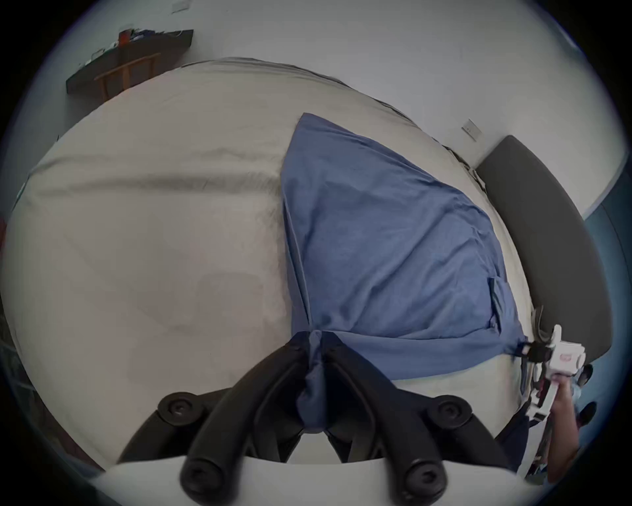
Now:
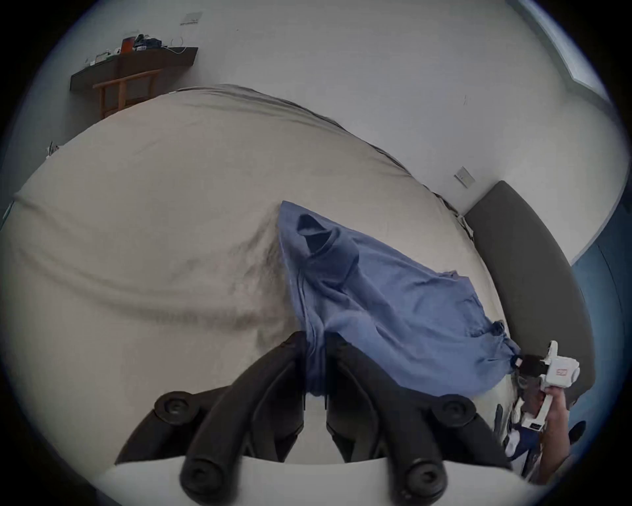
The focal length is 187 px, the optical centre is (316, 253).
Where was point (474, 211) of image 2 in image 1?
[484, 165]
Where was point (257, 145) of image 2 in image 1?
[269, 91]
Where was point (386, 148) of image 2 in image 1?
[392, 102]
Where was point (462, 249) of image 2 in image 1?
[475, 193]
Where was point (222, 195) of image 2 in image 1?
[246, 118]
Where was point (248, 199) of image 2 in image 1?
[269, 120]
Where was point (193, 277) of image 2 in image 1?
[225, 162]
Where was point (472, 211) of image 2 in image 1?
[483, 165]
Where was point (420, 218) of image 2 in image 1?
[430, 157]
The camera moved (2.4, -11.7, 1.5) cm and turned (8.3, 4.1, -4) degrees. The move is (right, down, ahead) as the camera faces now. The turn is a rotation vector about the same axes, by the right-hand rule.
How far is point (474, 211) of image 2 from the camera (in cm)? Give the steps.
Match in image 1: (484, 165)
Lens distortion: too large to triangulate
Depth by eye ≈ 107.3 cm
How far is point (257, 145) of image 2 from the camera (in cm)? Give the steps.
Match in image 1: (269, 91)
Lens distortion: too large to triangulate
Depth by eye ≈ 41.1 cm
